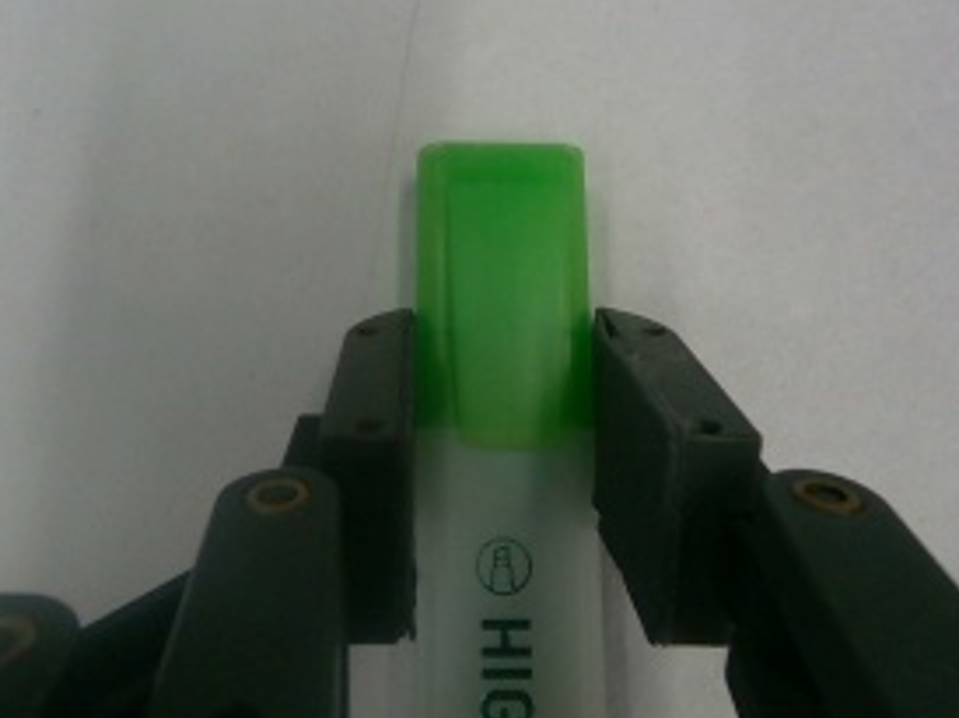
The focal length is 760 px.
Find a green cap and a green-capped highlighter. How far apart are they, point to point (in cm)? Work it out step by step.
Green cap: at (502, 204), depth ≈ 8.8 cm
Green-capped highlighter: at (505, 537), depth ≈ 8.0 cm
Offset in the image plane ≈ 3.6 cm
Depth offset = 8.8 − 8.0 = 0.8 cm
Straight-line distance = √(offset in the image plane² + depth offset²) = √(3.6² + 0.8²) = 3.7 cm
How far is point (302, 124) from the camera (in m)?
0.12
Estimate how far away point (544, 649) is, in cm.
7.8
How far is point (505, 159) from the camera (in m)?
0.09
